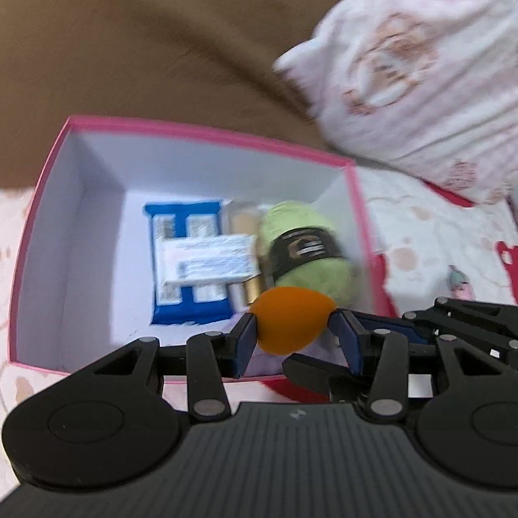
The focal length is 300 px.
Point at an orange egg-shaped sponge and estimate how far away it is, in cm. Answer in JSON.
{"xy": [291, 320], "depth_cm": 14.8}
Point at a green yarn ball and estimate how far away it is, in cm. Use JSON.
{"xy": [305, 251], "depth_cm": 26.1}
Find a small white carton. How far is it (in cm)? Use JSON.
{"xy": [212, 259], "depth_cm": 25.9}
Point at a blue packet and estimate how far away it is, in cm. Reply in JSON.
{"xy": [190, 312], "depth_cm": 26.3}
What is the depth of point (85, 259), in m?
0.25
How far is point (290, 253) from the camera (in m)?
0.26
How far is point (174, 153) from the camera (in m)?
0.25
